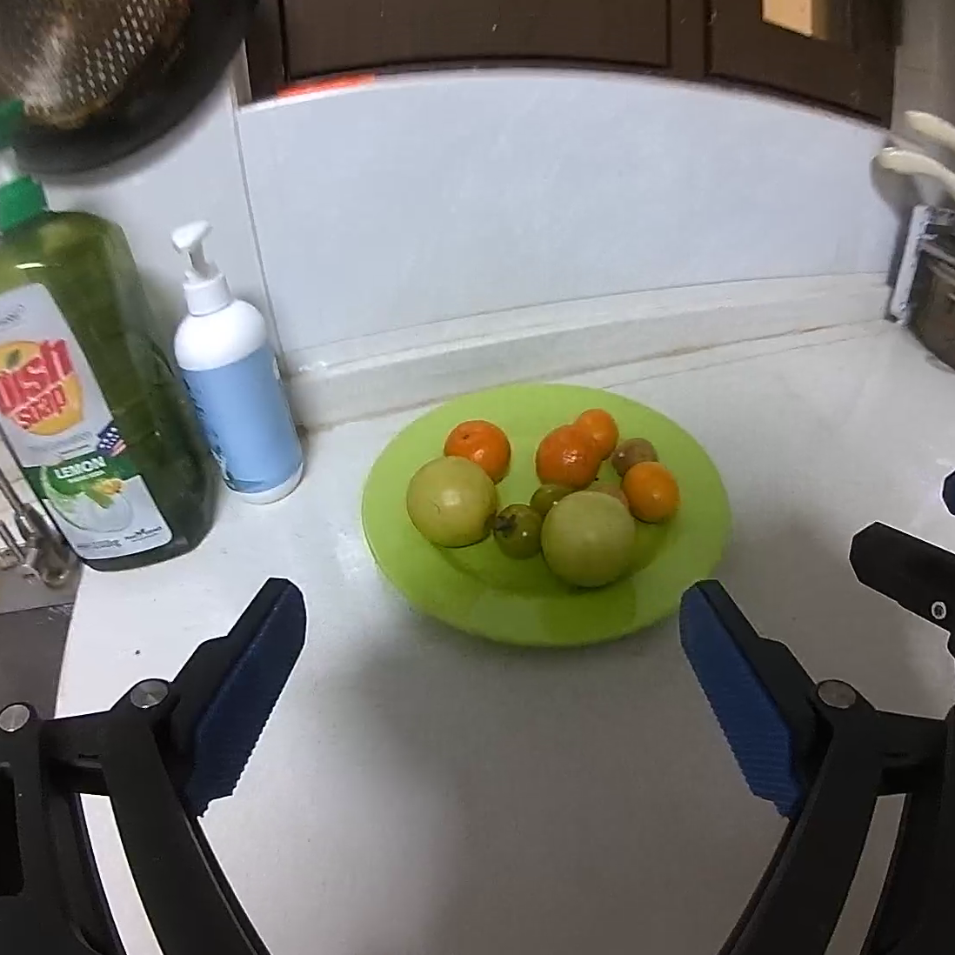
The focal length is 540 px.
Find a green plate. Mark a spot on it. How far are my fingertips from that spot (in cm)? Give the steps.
Where the fingertips would meet: pixel (490, 580), depth ≈ 13.1 cm
Green plate: pixel (500, 597), depth ≈ 26.3 cm
Ahead = object depth - fingertip depth = 26.3 - 13.1 = 13.2 cm
Right of the fingertips ≈ 0.5 cm
Down from the fingertips ≈ 4.5 cm
Total distance = √(ahead² + right² + down²) = √(13.2² + 0.5² + 4.5²) = 14.0 cm
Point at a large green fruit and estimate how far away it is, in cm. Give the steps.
Location: (587, 531)
Opposite edges: (581, 586), (594, 493)
Size in pixels = √((594 - 581)² + (586 - 493)²) = 94 px
Real size ≈ 4.7 cm
Distance = focal length × real size / size in pixels = 540 × 4.7 / 94 = 27.0 cm
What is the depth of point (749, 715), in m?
0.074
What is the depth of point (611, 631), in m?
0.237
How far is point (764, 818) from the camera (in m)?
0.168
